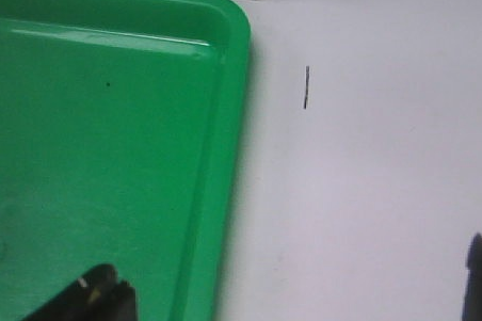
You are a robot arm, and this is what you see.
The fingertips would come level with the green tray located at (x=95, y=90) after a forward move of 25 cm.
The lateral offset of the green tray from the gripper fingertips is 14 cm to the left.
